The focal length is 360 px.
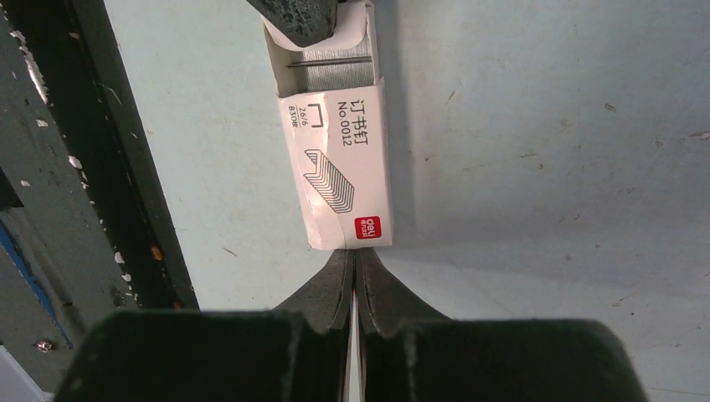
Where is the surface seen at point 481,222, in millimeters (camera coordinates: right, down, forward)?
(46, 8, 136)

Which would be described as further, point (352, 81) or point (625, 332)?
point (625, 332)

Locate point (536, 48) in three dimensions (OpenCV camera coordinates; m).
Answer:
(0.050, -0.043, 0.101)

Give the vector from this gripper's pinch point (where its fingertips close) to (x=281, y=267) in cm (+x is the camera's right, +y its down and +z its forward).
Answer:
(-3.4, 1.4, 1.7)

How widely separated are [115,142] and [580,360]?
188 mm

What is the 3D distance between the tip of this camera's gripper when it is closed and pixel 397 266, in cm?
2.2

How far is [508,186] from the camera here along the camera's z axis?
0.126 meters

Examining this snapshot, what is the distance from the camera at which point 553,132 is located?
0.113 m

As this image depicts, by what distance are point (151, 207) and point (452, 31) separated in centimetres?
16.3

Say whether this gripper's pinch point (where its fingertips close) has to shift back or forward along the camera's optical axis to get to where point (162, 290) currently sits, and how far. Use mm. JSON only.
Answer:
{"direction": "forward", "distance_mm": 59}

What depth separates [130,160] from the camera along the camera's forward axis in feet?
0.556

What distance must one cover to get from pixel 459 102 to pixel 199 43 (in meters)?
0.085

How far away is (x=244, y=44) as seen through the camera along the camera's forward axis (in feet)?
0.373

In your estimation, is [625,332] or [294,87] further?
[625,332]

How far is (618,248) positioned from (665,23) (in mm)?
77

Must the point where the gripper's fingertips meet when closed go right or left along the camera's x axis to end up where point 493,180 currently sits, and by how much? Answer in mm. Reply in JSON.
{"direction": "right", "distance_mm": 49}

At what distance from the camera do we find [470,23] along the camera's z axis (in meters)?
0.101

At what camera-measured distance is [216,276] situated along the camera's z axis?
17.7 cm

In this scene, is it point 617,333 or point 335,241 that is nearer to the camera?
point 335,241

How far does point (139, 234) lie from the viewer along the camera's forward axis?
7.31 inches

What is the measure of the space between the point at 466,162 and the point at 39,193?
0.610 feet

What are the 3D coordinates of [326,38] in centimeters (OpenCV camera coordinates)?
(-0.8, -4.1, 9.1)

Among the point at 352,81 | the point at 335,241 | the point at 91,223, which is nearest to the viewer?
the point at 352,81

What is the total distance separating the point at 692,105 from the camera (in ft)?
0.337

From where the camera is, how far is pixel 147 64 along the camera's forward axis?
4.81 inches

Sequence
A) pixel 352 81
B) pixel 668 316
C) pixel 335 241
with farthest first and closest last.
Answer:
1. pixel 668 316
2. pixel 335 241
3. pixel 352 81

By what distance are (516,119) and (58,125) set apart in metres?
0.169
